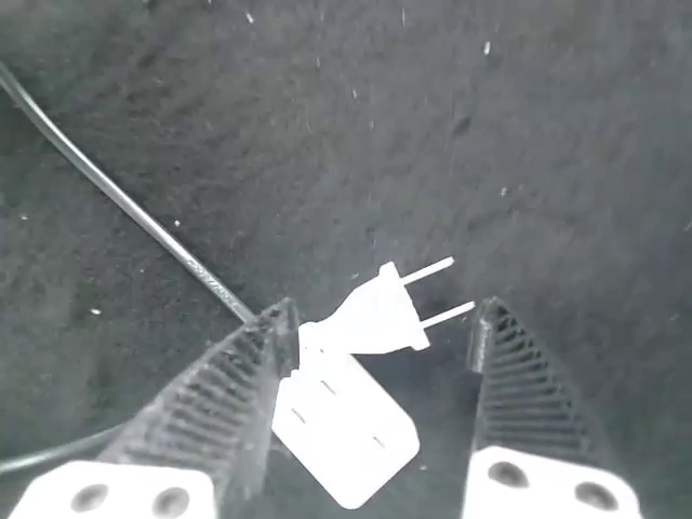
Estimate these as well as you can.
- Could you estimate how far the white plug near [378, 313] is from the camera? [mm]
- 155mm, roughly.
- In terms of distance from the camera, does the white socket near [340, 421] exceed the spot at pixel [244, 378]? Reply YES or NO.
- YES
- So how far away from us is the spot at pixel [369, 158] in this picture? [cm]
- It's 15.5cm away.
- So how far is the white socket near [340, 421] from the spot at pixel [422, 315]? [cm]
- About 4.2cm apart.
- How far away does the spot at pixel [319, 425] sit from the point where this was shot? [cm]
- It's about 15.0cm away.
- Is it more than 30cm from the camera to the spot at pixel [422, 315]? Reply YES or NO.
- NO
